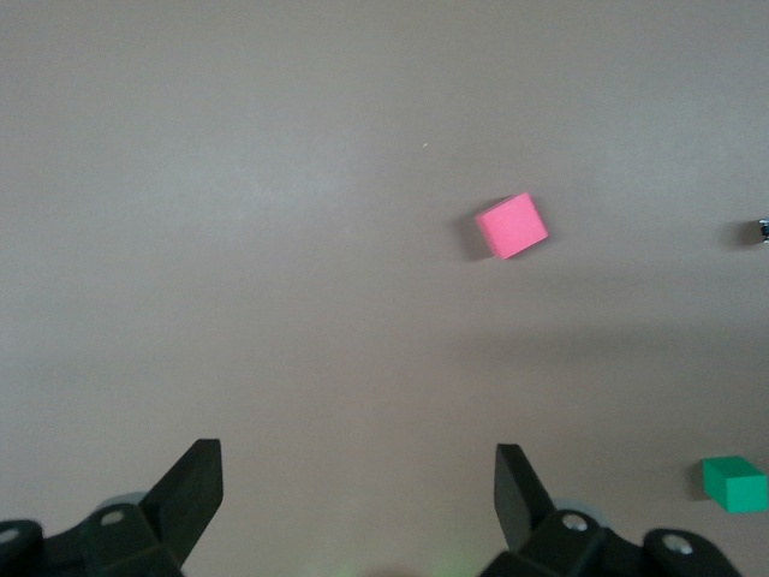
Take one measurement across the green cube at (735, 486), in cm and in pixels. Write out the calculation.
Real size ≈ 7.2 cm
Endpoints: (733, 456), (737, 512)
Apparent size = √((737 − 733)² + (512 − 456)²) = 56 px
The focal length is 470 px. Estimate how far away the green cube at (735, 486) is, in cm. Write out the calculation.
Depth = focal length × real size / apparent size = 470 × 7.2 / 56 = 60.4 cm
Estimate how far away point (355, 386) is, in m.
0.654
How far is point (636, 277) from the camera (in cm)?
60.9
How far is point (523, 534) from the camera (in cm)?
12.0
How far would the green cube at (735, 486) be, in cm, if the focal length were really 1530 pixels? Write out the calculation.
Depth = focal length × real size / apparent size = 1530 × 7.2 / 56 = 196.7 cm
